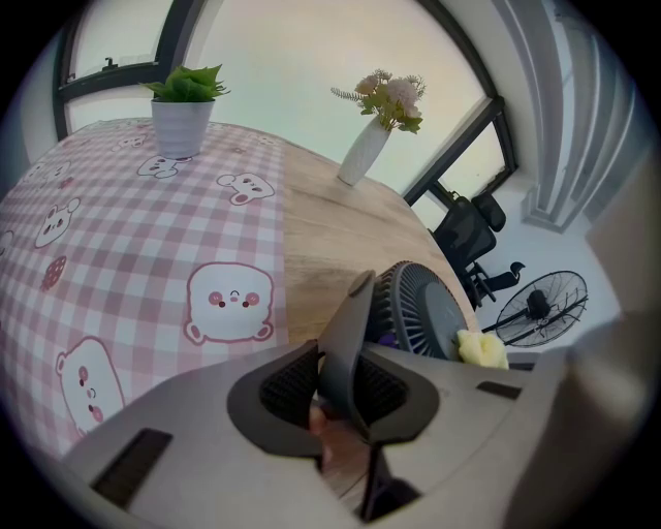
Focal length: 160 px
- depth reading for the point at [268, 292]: 6 inches
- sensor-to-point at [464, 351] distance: 3 inches
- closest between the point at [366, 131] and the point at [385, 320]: the point at [385, 320]
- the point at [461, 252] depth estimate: 41 inches
